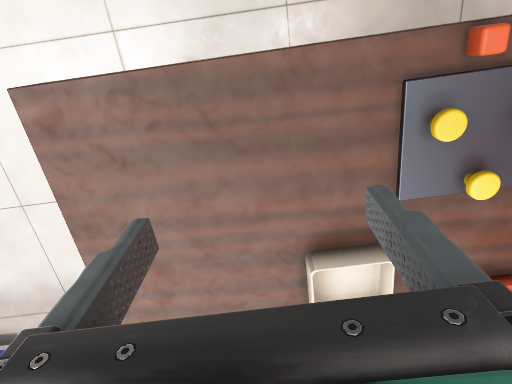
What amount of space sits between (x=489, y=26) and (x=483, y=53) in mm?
24

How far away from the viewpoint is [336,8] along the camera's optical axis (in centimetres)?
107.5

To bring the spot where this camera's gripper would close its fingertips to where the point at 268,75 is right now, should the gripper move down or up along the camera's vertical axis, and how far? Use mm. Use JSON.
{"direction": "up", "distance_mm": 143}

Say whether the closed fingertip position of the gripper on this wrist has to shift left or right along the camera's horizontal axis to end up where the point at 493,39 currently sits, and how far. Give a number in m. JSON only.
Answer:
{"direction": "right", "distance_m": 0.236}

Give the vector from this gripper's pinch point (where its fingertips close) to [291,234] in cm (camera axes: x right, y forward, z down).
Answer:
(4.9, 27.2, 4.5)

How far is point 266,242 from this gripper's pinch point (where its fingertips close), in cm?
28.3

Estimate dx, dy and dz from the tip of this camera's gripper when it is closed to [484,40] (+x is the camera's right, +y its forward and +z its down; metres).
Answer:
(0.228, 0.151, -0.166)

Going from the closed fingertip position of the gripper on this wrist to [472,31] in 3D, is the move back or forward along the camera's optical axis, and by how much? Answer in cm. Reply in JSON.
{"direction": "forward", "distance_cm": 16.3}

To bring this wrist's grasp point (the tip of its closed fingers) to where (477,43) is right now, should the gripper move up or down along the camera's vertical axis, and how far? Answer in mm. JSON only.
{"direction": "up", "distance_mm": 166}

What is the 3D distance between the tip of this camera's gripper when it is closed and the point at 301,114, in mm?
235

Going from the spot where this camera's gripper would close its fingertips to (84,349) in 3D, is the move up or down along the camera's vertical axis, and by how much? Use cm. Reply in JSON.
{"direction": "down", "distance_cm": 2.3}

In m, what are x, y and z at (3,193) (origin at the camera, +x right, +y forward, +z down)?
(-1.067, 1.330, 0.006)

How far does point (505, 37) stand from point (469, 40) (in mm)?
31

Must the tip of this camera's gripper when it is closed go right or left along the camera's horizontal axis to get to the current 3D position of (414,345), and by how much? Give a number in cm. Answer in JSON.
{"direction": "right", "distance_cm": 3.0}

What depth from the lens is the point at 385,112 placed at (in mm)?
370

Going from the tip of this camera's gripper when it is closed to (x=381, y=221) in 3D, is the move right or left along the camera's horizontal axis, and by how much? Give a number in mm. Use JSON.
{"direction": "right", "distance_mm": 54}

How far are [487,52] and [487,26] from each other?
2.4 cm

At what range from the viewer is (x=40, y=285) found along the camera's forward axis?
5.039 ft

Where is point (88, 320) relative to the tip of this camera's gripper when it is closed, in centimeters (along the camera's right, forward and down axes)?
(-5.7, -5.8, 2.9)

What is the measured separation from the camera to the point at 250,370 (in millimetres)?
62
